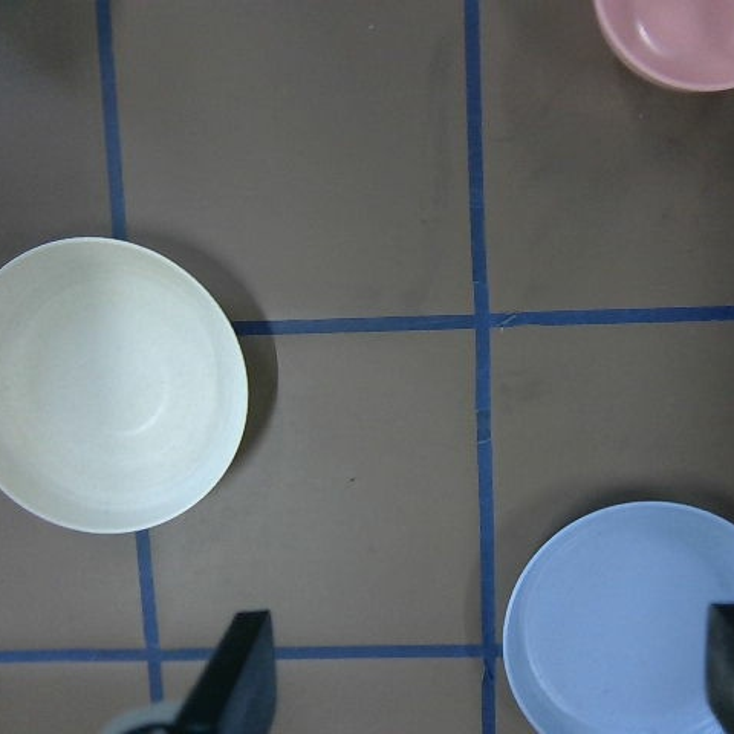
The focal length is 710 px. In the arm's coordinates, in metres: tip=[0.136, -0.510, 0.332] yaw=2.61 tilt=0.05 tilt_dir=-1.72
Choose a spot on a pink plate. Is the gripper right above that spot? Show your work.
Pink plate: at (682, 45)
Going straight down, the gripper lands at: (461, 427)
Error right in the picture ≈ 0.146 m
Error up in the picture ≈ 0.249 m
Picture right, in the arm's axes = (cos(yaw), sin(yaw)) = (cos(2.61), sin(2.61)) = (-0.862, 0.507)
Picture up, in the arm's axes = (-sin(yaw), cos(yaw)) = (-0.507, -0.862)
Move = error right × picture right + error up × picture up = 0.146 × (-0.862, 0.507) + 0.249 × (-0.507, -0.862) = (-0.252, -0.141) m
Goal = tip + move = (0.136, -0.510) + (-0.252, -0.141) = (-0.116, -0.651) m
Length of the move = √((-0.252)² + (-0.141)²) = 0.289 m
Lined up (within 0.02 m)? 0.289 ≥ 0.02, so no
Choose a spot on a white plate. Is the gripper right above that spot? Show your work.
White plate: at (98, 378)
Going straight down, the gripper lands at: (461, 427)
Error right in the picture ≈ -0.252 m
Error up in the picture ≈ 0.038 m
Picture right, in the arm's axes = (cos(yaw), sin(yaw)) = (cos(2.61), sin(2.61)) = (-0.862, 0.507)
Picture up, in the arm's axes = (-sin(yaw), cos(yaw)) = (-0.507, -0.862)
Move = error right × picture right + error up × picture up = -0.252 × (-0.862, 0.507) + 0.038 × (-0.507, -0.862) = (0.198, -0.161) m
Goal = tip + move = (0.136, -0.510) + (0.198, -0.161) = (0.334, -0.671) m
Length of the move = √(0.198² + (-0.161)²) = 0.255 m
Lined up (within 0.02 m)? 0.255 ≥ 0.02, so no
